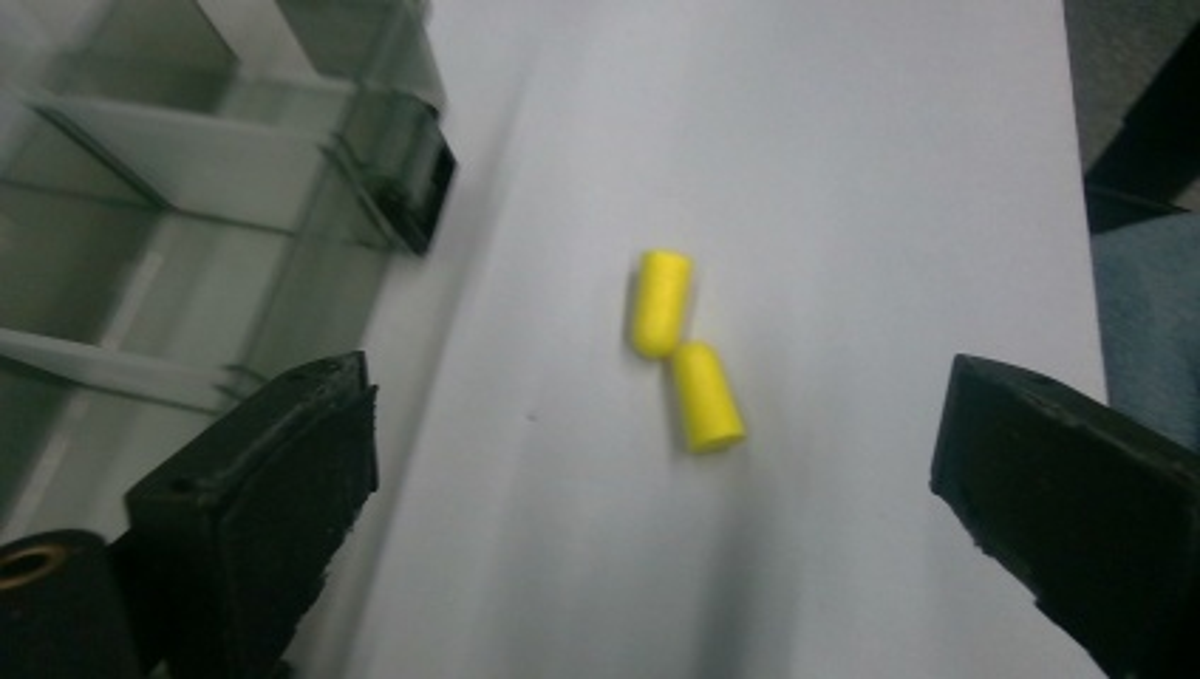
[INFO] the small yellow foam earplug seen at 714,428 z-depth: 12.4 centimetres
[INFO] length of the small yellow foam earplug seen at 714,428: 2.3 centimetres
